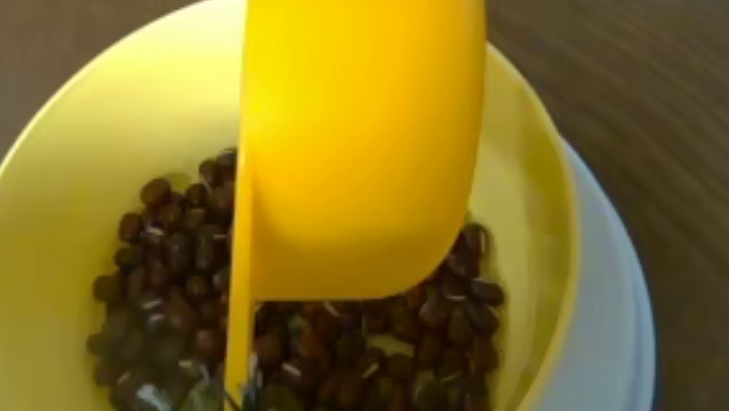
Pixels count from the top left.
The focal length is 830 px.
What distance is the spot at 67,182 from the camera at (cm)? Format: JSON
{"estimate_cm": 18.4}
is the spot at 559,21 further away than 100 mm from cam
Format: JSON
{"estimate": true}
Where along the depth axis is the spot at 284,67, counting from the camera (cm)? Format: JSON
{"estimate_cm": 10.6}
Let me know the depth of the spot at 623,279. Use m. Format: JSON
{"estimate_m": 0.190}
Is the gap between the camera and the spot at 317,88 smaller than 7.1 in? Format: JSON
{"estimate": true}
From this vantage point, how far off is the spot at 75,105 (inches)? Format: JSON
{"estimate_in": 7.1}
